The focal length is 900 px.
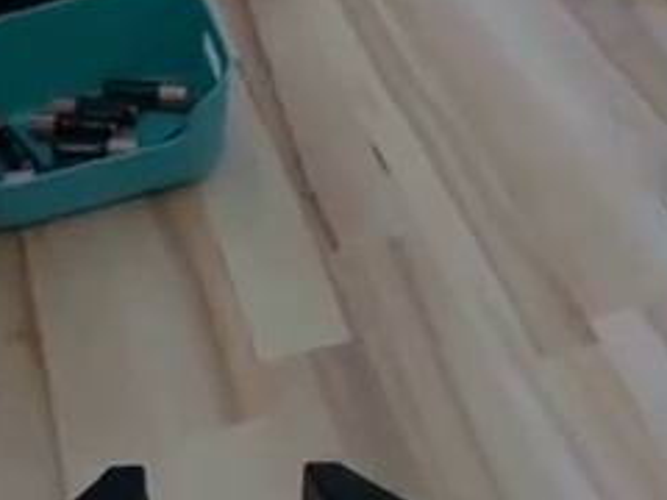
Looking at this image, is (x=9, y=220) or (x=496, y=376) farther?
(x=9, y=220)

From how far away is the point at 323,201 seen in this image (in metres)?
0.458

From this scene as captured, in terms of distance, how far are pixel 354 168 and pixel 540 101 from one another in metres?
0.103

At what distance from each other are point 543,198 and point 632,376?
0.101 meters

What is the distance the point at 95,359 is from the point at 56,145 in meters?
0.135

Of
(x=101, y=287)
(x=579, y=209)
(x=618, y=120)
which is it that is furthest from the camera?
(x=618, y=120)

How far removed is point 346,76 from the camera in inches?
20.44

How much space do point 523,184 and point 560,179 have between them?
0.017 metres

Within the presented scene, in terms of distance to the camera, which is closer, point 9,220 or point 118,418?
point 118,418

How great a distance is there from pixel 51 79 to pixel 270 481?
10.33 inches

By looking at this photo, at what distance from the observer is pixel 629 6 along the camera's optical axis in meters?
0.553

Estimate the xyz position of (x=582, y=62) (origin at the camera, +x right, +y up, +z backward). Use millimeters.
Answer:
(124, 96, -523)

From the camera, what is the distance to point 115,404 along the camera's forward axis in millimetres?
378

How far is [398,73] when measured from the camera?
519 millimetres

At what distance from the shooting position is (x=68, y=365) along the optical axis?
39.0 cm

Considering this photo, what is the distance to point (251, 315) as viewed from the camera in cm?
41.1

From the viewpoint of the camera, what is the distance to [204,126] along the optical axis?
0.433 metres

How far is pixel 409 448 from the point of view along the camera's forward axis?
370 mm

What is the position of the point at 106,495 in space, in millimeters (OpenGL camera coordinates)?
(-24, -26, -91)

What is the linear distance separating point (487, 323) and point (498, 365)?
22 millimetres

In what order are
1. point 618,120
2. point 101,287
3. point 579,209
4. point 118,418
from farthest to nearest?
point 618,120 > point 579,209 > point 101,287 > point 118,418

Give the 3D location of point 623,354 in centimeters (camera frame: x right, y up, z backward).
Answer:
(11.5, -4.4, -40.2)
